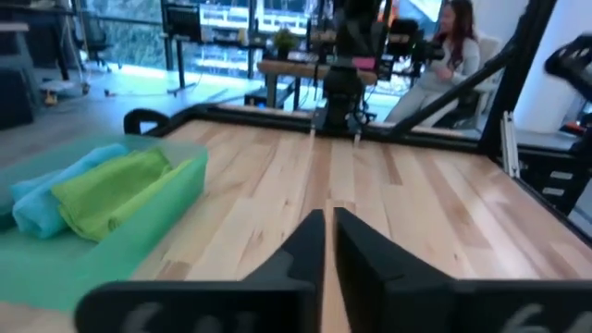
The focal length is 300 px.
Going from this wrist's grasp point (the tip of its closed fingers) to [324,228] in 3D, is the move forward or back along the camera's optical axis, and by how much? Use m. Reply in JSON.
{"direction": "back", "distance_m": 0.024}

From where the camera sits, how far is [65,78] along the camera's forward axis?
3.806 meters

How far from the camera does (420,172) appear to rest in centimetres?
59.2

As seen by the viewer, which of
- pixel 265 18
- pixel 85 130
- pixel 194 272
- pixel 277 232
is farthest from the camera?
pixel 265 18

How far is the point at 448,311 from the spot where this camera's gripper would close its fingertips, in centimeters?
7.3

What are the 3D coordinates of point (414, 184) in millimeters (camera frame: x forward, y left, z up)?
(543, -211, -27)

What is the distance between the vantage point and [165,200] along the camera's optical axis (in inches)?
13.31

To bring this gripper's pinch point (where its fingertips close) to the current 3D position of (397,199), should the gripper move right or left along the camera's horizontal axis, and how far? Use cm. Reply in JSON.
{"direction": "right", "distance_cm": 15.1}

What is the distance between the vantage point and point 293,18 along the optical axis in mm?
3448

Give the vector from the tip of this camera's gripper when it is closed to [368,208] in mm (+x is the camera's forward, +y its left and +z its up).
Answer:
(343, -96, -40)

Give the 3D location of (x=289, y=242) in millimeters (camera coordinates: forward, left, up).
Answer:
(77, 2, -19)

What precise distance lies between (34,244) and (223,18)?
3.919 m

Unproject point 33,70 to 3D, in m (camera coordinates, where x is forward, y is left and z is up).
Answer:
(3.250, 2.905, 1.086)

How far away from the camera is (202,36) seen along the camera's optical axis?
3676 mm

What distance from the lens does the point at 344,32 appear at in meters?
0.491

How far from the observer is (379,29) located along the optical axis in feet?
1.612

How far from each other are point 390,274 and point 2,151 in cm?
330.8

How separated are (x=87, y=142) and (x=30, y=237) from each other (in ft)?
0.510

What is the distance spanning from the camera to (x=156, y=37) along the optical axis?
401.3cm

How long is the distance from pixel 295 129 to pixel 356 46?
0.300 metres

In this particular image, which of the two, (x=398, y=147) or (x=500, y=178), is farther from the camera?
(x=398, y=147)

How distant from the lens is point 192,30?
366.4cm

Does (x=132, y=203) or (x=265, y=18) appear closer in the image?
(x=132, y=203)

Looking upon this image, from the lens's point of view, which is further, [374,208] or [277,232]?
[374,208]

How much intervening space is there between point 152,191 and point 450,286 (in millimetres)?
377

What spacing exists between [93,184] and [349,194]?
350mm

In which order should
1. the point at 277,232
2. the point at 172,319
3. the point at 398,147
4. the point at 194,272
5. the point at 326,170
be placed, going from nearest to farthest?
the point at 172,319 < the point at 194,272 < the point at 277,232 < the point at 326,170 < the point at 398,147
